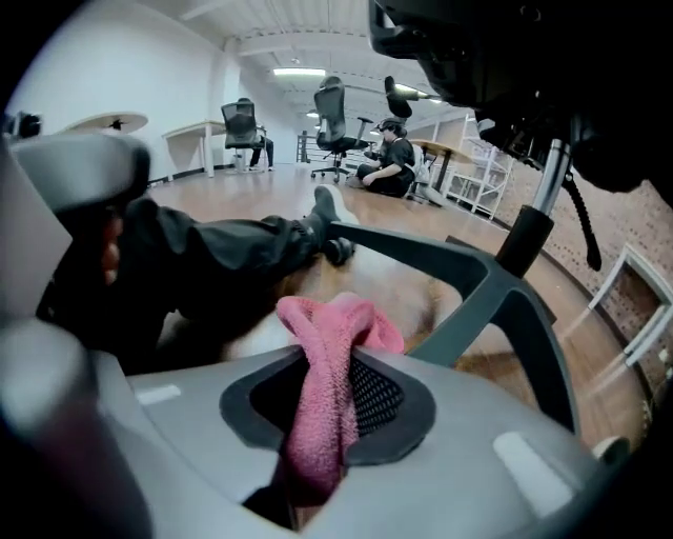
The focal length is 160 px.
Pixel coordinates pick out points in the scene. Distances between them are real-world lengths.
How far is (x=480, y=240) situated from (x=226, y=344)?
4.285 feet

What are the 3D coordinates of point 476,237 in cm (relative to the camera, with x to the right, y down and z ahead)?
(97.8, -20.7, 86.9)

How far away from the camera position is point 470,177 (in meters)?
2.331

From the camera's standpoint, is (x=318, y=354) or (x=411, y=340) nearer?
(x=318, y=354)

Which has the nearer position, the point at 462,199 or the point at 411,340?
the point at 411,340

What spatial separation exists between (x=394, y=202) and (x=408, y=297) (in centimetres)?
111.8

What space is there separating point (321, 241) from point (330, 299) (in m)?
0.168

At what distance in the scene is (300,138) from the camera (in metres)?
3.804

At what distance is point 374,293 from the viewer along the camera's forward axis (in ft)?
1.076

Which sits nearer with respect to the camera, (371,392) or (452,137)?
(371,392)

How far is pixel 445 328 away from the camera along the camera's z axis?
0.363 feet

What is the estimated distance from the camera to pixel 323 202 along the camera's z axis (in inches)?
17.94

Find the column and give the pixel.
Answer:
[531,226]

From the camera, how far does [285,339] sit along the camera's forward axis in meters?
0.223

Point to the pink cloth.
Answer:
(320,420)

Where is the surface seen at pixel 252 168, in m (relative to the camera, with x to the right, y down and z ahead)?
(-1.321, -1.599, 2.175)

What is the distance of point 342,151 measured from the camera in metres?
1.599

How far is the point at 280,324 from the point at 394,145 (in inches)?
66.36

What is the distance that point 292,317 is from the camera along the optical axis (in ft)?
0.326
